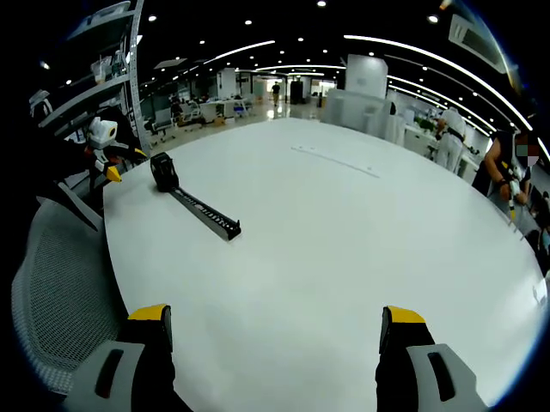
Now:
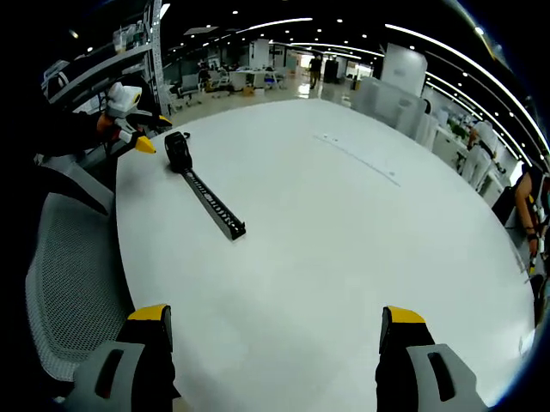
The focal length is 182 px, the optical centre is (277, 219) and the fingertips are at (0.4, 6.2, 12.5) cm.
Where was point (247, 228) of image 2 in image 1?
[241, 226]
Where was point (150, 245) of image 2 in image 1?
[143, 255]
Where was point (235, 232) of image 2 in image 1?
[230, 231]
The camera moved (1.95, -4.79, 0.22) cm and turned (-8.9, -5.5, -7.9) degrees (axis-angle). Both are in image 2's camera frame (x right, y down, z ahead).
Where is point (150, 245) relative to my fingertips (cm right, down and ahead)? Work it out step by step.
In image 1: (143, 255)
Lens distortion: large, but it mostly cancels out here
Without the rotation = (143, 255) rotated by (8.9, 5.5, 7.9) degrees = (168, 209)
Disparity in y = 209 - 245 = -36 px
Pixels from centre = 209 - 219 = -10 px
Depth = (focal length · move down - pixels from centre · move ahead) / disparity = (182 · (-4.79) - (-10) · 0.22) / (-36) = (-871.78 - (-2.2)) / (-36) = -869.58 / (-36) = 24.2 cm
Right of the camera ≈ -20.4 cm
Down from the camera ≈ 4.2 cm
From the fingertips = (right, down, depth) - fingertips = (-20.4, 4.2, 24.2) - (0.4, 6.2, 12.5) = (-20.8, -2.0, 11.7) cm
Is that point where the fingertips would close? no
